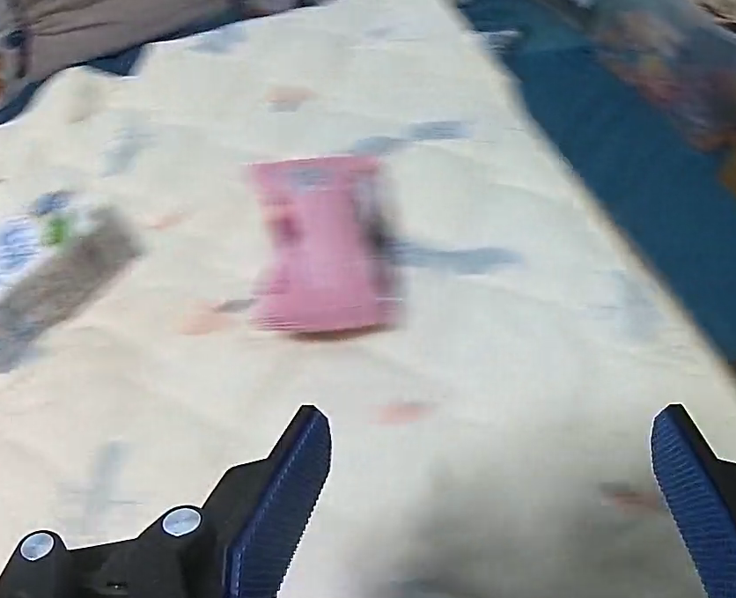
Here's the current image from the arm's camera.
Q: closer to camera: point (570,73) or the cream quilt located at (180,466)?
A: The cream quilt located at (180,466)
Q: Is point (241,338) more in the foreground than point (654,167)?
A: Yes
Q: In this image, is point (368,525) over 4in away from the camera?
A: Yes
